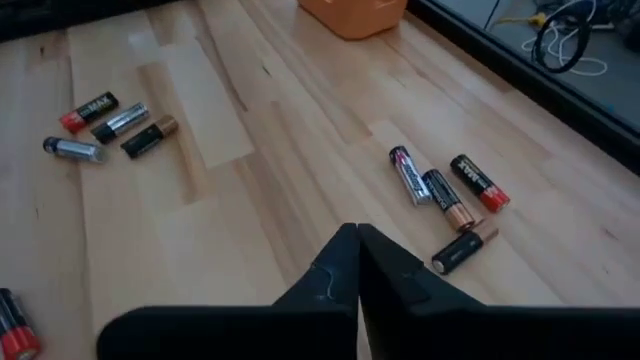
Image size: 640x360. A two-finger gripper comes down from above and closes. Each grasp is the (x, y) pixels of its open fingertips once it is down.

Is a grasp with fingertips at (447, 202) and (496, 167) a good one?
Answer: No

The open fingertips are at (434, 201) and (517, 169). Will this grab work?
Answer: No

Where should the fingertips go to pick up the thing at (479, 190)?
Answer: [[442, 156], [511, 221]]

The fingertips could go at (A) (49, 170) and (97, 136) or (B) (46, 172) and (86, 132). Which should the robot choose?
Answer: B

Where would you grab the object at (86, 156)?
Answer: [[58, 174], [88, 133]]

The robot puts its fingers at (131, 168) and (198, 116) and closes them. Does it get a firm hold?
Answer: No

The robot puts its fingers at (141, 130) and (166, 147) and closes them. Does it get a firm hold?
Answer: Yes

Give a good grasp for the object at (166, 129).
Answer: [[117, 165], [185, 114]]

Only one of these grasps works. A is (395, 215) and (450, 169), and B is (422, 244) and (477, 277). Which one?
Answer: B

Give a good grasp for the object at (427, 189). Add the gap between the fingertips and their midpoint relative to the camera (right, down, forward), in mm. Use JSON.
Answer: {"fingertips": [[411, 277], [509, 221]], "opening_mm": 84, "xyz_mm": [92, 43, 213]}

